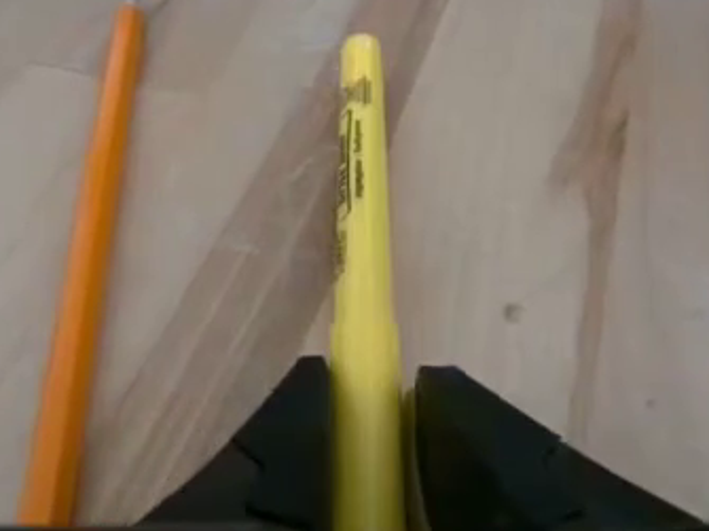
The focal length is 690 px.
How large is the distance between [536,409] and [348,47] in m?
0.08

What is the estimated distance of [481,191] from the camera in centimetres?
13.0

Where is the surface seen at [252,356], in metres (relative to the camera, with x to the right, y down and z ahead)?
(-0.017, 0.015, 0.113)

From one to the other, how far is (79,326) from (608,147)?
103mm

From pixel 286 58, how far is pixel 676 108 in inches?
3.20

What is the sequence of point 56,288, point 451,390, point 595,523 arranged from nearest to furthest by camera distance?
point 595,523 < point 451,390 < point 56,288

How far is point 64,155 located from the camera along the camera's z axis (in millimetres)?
137

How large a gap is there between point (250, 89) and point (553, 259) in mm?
73

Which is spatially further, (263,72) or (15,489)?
(263,72)

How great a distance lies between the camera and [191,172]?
135mm

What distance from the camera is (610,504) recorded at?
6.4 cm

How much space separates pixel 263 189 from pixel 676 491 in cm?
8.5

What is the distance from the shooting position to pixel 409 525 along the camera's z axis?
8.8 cm

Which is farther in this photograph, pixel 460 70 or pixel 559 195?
pixel 460 70

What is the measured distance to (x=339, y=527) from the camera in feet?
0.27

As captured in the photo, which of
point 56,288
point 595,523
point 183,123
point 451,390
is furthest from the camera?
point 183,123

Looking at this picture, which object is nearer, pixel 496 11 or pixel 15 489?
pixel 15 489

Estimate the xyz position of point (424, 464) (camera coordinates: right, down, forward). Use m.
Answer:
(0.009, 0.026, 0.092)

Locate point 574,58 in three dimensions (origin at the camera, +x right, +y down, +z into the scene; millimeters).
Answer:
(46, -44, 150)

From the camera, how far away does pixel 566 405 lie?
0.11 metres

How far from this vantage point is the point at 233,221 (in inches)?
5.05

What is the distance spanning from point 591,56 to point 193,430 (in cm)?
11.2

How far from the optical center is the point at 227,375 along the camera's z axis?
11.1 centimetres
